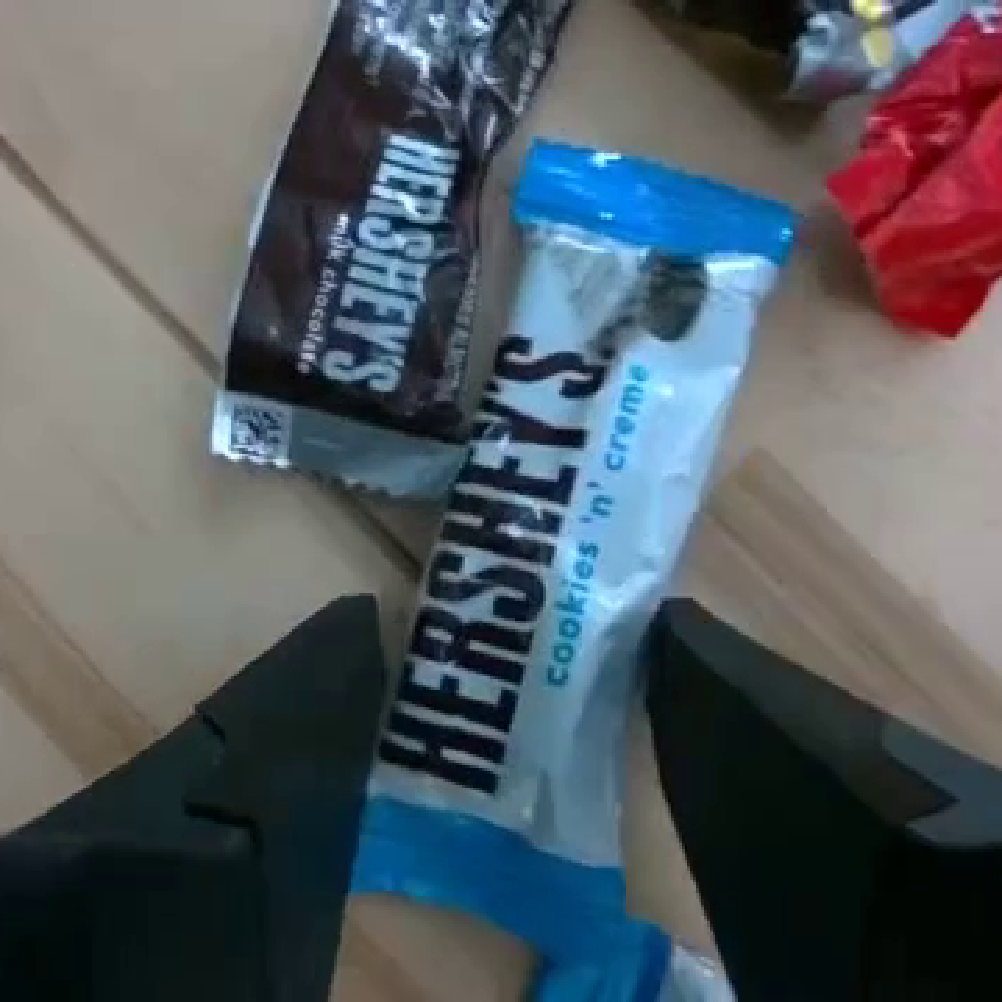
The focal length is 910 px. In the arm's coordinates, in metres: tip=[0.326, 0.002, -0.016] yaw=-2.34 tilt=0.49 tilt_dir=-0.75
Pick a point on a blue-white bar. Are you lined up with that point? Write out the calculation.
Blue-white bar: at (577, 571)
Going straight down, the gripper lands at: (531, 650)
Error right in the image ≈ 0.004 m
Error up in the image ≈ 0.009 m
Image right, in the arm's axes = (cos(yaw), sin(yaw)) = (cos(-2.34), sin(-2.34)) = (-0.696, -0.718)
Image up, in the arm's axes = (-sin(yaw), cos(yaw)) = (0.718, -0.696)
Move = error right * image right + error up * image up = 0.004 * (-0.696, -0.718) + 0.009 * (0.718, -0.696) = (0.004, -0.009) m
New position = tip + move = (0.326, 0.002) + (0.004, -0.009) = (0.330, -0.007) m
Length of the move = sqrt(0.004^2 + (-0.009)^2) = 0.010 m
Lined up (within 0.02 m)? 0.010 < 0.02, so yes
